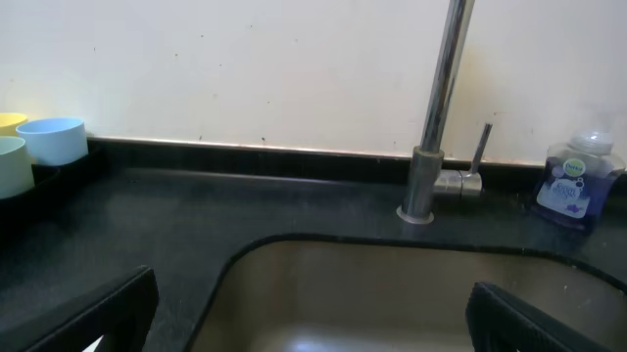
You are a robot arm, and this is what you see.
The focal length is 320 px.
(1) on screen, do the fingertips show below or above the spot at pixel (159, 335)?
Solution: Above
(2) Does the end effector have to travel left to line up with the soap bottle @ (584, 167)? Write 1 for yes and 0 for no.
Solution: 0
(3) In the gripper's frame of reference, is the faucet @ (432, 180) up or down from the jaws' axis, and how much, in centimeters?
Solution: 11.2 centimeters down
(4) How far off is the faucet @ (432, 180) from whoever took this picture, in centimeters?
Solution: Approx. 39.4 centimeters
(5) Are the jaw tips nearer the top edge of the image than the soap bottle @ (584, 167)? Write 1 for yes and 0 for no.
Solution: 0
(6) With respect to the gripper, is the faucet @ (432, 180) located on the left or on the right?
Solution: Right
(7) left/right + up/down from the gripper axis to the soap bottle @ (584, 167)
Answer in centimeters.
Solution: 33.0 centimeters to the right, 9.7 centimeters down
